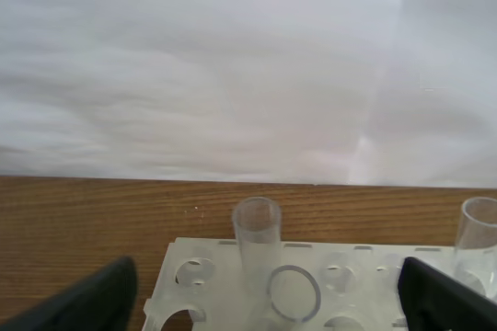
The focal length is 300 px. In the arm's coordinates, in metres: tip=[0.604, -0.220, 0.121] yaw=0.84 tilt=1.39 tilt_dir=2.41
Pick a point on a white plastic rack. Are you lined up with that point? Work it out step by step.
White plastic rack: pixel (345, 270)
Going straight down, the gripper lands at: (263, 321)
Error right in the image ~ 0.034 m
Error up in the image ~ 0.024 m
Image right, in the arm's axes = (cos(yaw), sin(yaw)) = (cos(0.84), sin(0.84)) = (0.667, 0.745)
Image up, in the arm's axes = (-sin(yaw), cos(yaw)) = (-0.745, 0.667)
Move = error right * image right + error up * image up = 0.034 * (0.667, 0.745) + 0.024 * (-0.745, 0.667) = (0.005, 0.041) m
Goal = tip + move = (0.604, -0.220) + (0.005, 0.041) = (0.609, -0.179) m
Length of the move = sqrt(0.005**2 + 0.041**2) = 0.041 m
Lined up (within 0.02 m)? 0.041 >= 0.02, so no
